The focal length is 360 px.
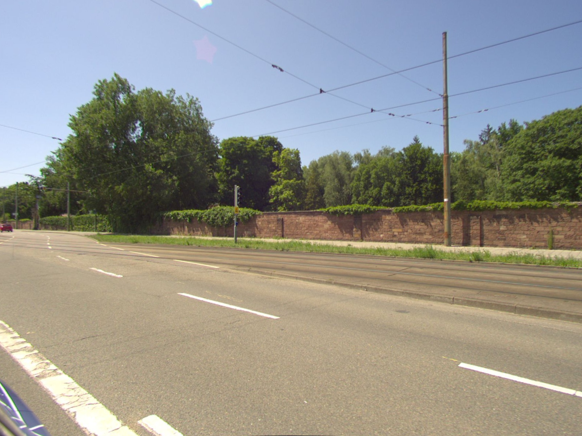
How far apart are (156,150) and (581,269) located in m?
40.1

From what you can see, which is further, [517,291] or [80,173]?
[80,173]

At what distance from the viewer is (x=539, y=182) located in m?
46.5

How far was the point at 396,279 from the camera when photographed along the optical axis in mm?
9267

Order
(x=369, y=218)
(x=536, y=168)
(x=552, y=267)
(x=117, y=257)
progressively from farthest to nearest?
(x=536, y=168)
(x=369, y=218)
(x=117, y=257)
(x=552, y=267)

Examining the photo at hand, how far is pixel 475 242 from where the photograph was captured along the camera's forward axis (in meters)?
18.1

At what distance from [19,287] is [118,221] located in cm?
3819

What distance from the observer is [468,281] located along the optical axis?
29.1 feet

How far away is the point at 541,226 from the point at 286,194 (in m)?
60.8

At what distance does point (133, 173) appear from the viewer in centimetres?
4075

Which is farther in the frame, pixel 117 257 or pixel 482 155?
pixel 482 155

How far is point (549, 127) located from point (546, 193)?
8602 millimetres

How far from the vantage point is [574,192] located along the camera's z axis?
147ft

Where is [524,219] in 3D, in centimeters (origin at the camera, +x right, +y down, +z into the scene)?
(1087, 8, 1679)

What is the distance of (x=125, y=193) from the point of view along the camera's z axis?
38815 mm

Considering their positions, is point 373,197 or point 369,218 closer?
point 369,218

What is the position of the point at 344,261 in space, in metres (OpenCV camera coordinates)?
(2.04, 1.63, 13.94)

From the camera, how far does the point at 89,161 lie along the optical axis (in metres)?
42.0

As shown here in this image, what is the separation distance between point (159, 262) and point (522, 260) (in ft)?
42.4

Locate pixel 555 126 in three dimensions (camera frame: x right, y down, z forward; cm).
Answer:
(3441, -1149, 4681)

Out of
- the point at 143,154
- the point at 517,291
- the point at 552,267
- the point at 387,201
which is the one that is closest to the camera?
the point at 517,291

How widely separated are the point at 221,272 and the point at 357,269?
4222 millimetres

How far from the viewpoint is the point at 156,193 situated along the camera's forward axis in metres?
40.5
